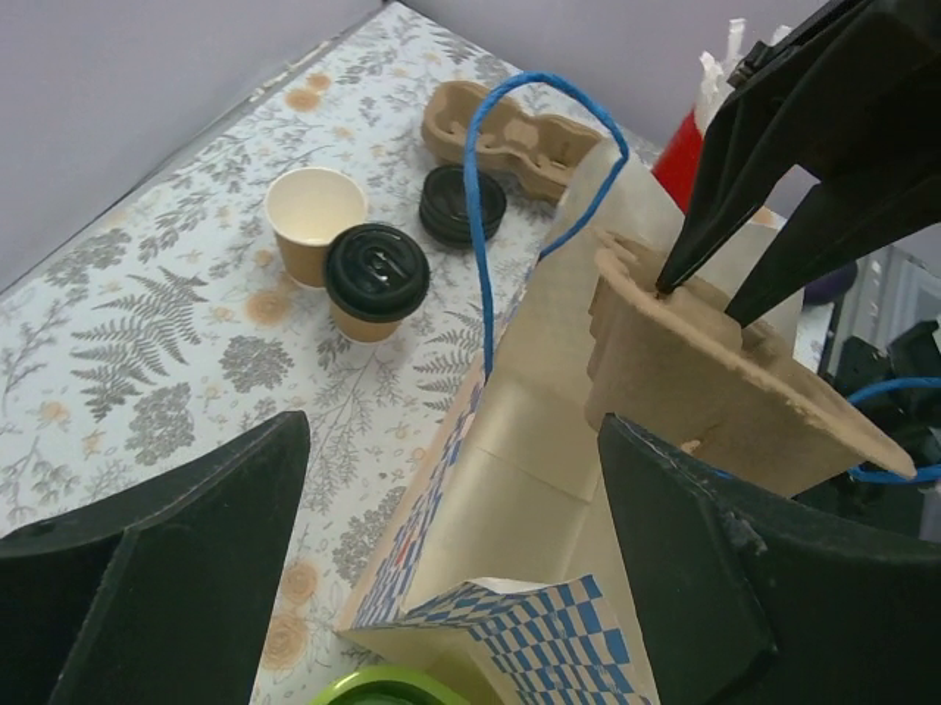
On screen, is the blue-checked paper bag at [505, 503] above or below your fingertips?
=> Below.
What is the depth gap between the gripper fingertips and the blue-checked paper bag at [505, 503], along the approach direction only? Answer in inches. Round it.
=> Approx. 6 inches.
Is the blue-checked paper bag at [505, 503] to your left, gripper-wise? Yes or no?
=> No.
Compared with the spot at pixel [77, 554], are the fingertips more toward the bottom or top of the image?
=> Top.
